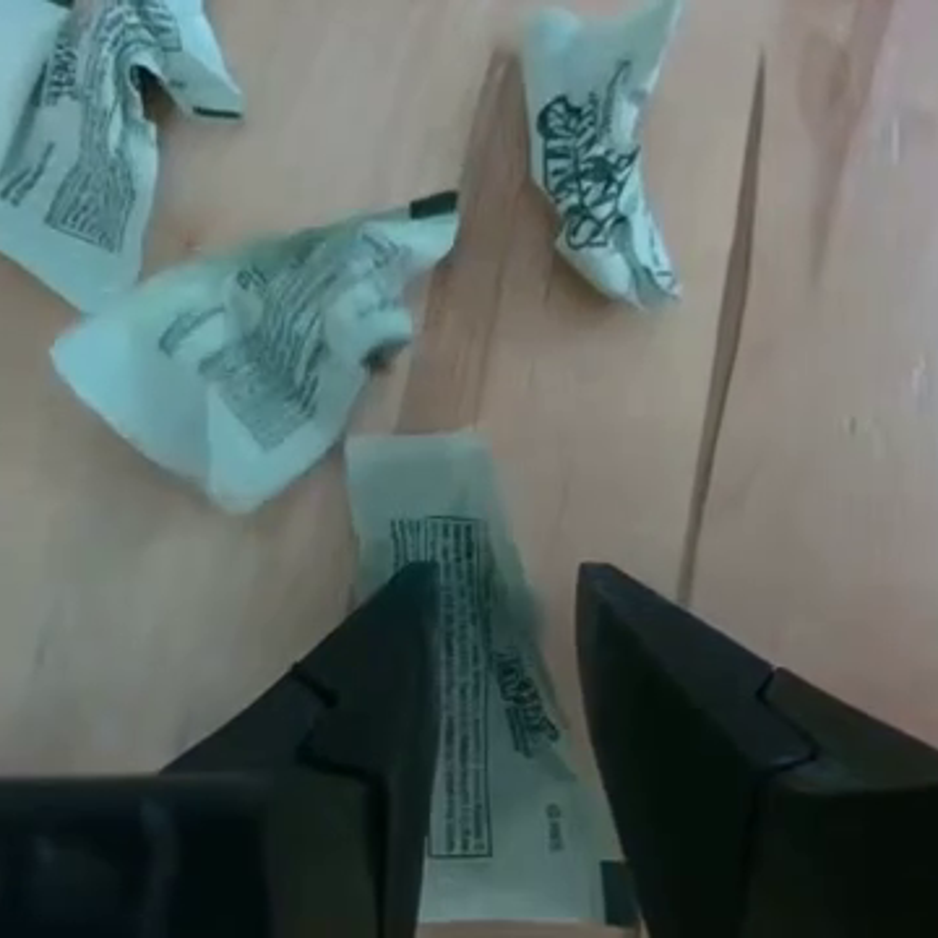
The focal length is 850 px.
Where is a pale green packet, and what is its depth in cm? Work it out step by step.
Pixel: (222, 363)
Edge pixels: (129, 437), (452, 243)
Size in the image = sqrt((452 - 129)^2 + (437 - 243)^2) = 377 px
Physical size: about 5.0 cm
Depth = focal length * physical size / size in the image = 850 * 5.0 / 377 = 11.3 cm
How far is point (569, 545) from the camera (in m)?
0.117
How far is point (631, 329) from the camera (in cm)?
12.6
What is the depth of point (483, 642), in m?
0.111
